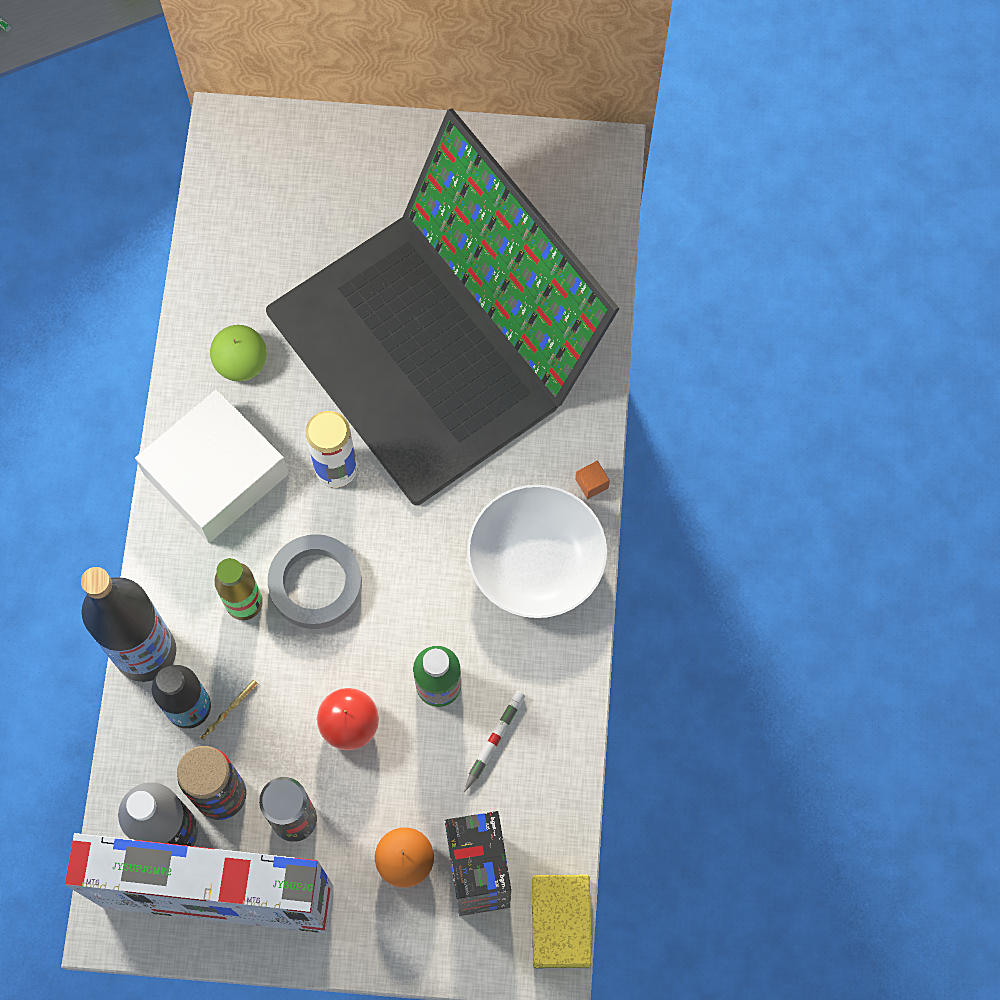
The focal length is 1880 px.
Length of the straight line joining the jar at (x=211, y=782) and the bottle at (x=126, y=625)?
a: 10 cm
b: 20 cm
b: 20 cm
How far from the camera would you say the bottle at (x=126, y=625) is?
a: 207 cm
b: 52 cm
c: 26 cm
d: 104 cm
a: 207 cm
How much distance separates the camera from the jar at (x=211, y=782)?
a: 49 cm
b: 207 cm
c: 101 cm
b: 207 cm
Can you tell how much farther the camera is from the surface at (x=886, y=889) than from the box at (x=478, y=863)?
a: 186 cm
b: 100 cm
b: 100 cm
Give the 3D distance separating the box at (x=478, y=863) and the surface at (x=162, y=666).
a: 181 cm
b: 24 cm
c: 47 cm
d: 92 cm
c: 47 cm
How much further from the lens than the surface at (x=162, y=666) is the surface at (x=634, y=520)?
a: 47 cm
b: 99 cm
b: 99 cm
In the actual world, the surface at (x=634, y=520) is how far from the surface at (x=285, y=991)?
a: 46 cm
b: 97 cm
b: 97 cm
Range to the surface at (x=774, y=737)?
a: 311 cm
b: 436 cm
a: 311 cm
